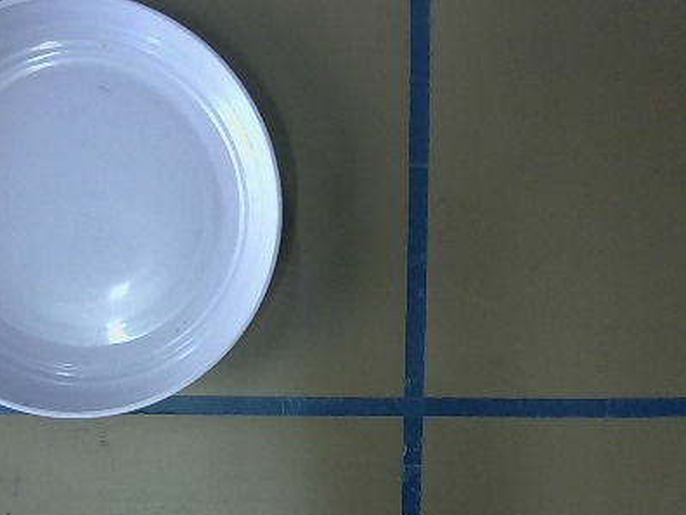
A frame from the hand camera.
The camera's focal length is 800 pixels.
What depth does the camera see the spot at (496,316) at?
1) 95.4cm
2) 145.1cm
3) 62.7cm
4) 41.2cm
4)
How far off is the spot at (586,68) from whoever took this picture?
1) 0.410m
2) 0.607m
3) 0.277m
1)
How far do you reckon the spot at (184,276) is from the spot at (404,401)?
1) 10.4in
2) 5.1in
2)
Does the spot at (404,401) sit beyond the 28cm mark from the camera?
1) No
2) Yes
2)
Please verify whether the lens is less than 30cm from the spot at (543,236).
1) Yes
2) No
2)
